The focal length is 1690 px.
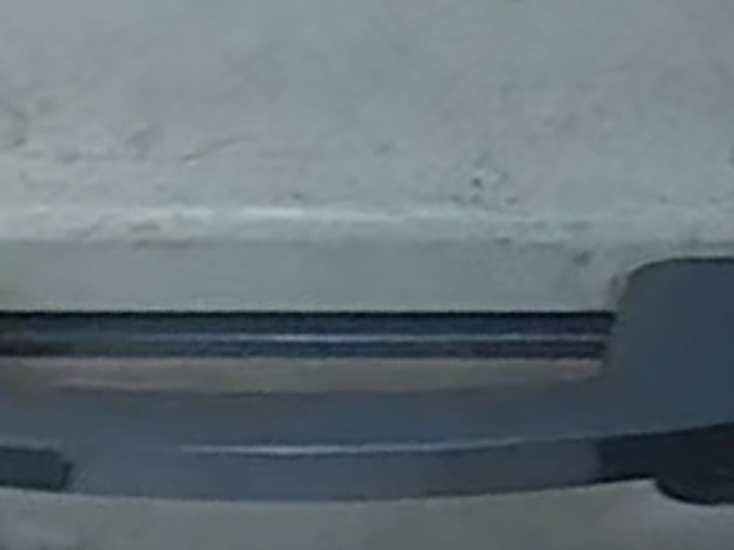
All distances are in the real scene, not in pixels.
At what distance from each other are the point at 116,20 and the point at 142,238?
60 millimetres

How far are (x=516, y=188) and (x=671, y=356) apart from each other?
0.08 m

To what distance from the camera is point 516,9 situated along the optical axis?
43.8 cm

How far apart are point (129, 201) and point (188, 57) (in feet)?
0.13

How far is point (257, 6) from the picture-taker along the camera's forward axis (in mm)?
437

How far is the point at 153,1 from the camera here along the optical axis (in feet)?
1.44

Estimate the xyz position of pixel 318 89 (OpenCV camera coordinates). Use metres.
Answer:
(-0.012, -0.046, 0.424)

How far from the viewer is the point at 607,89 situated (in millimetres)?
423

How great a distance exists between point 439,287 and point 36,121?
10.9 cm

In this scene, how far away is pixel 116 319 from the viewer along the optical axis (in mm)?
455

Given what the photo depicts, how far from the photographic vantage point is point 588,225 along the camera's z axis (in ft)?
1.35

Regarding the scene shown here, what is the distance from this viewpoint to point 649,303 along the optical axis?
1.443ft

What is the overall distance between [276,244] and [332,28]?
5.9 cm

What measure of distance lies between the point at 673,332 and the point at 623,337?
14 millimetres

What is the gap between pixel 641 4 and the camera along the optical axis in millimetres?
439

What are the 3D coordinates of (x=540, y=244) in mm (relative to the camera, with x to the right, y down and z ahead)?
(43, -8, 416)

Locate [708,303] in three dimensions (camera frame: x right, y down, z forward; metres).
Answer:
(0.089, 0.007, 0.438)

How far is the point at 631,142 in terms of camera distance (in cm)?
41.5
